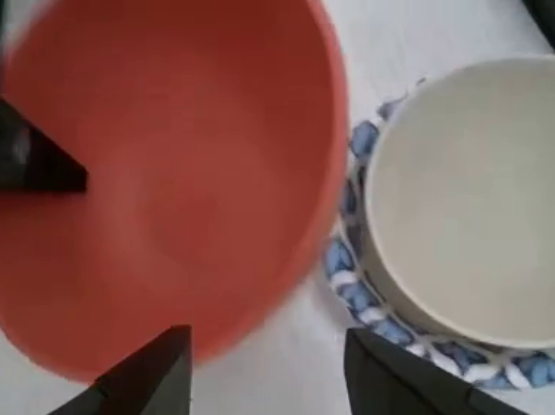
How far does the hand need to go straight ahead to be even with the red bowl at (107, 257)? 114 mm in the pointing direction.
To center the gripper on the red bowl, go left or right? Confirmed: left.
